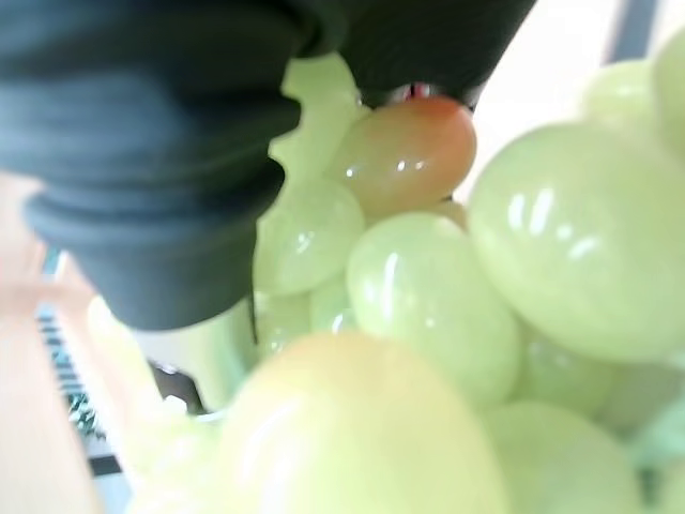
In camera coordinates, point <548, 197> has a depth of 7.0 cm.
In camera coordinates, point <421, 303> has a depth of 7.7 cm.
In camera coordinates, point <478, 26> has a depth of 6.9 cm.
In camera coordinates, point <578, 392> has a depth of 7.5 cm.
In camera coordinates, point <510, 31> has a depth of 7.1 cm.
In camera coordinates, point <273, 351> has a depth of 9.4 cm.
